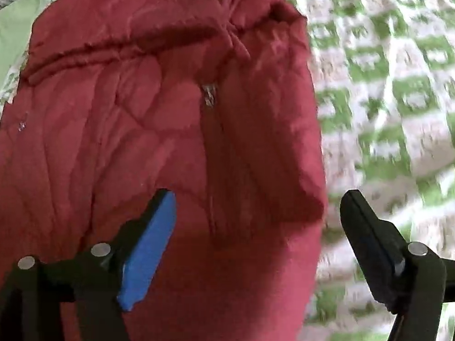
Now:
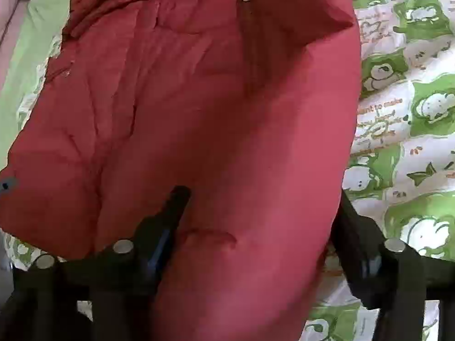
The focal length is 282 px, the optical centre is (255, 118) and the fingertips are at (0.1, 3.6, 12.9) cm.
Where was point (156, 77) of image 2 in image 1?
[114, 170]
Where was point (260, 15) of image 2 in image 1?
[226, 132]
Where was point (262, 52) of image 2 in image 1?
[227, 182]
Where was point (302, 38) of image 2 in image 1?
[272, 202]
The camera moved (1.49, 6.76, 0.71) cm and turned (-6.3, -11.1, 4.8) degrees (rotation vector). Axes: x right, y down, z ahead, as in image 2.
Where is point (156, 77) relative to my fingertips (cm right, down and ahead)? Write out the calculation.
Match in image 1: (114, 170)
Lens distortion: too large to triangulate
Depth ≈ 24.1 cm
Right of the camera ≈ -8.9 cm
Down from the camera ≈ -3.7 cm
Offset = (right, down, depth) − fingertips = (-8.9, -3.7, 24.1) − (0.1, 3.6, 12.9) = (-9.0, -7.3, 11.2) cm
Between the fingers? no
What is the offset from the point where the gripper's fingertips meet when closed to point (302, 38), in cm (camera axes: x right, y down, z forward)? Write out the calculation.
Match in image 1: (272, 202)
Lens distortion: small
Without the rotation = (272, 202) rotated by (6.3, 11.1, -4.8) degrees = (333, 167)
Parallax in y = 167 − 38 = 129 px
Pixels from centre = 167 − 118 = 49 px
Depth = (focal length × move down − pixels from centre × move ahead) / parallax = (282 × 6.76 − 49 × 0.71) / 129 = (1906.32 − 34.79) / 129 = 1871.53 / 129 = 14.5 cm
Right of the camera ≈ 2.5 cm
Down from the camera ≈ -4.3 cm
Offset = (right, down, depth) − fingertips = (2.5, -4.3, 14.5) − (0.1, 3.6, 12.9) = (2.4, -7.9, 1.6) cm
Between the fingers? no
